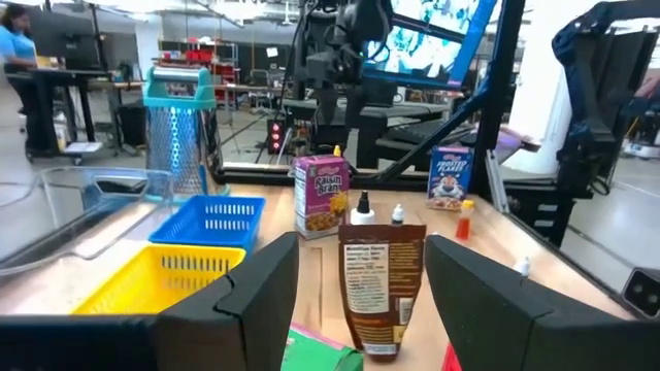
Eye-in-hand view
The off-center distance of the brown pouch located at (382, 280) from the gripper centerline is 33 millimeters right.
Measured along the approach axis, the fingertips are short of the brown pouch located at (382, 280) by 155 millimeters.
Looking through the wrist camera, the vertical separation between the gripper's forward line and the brown pouch located at (382, 280) is 123 millimeters down.
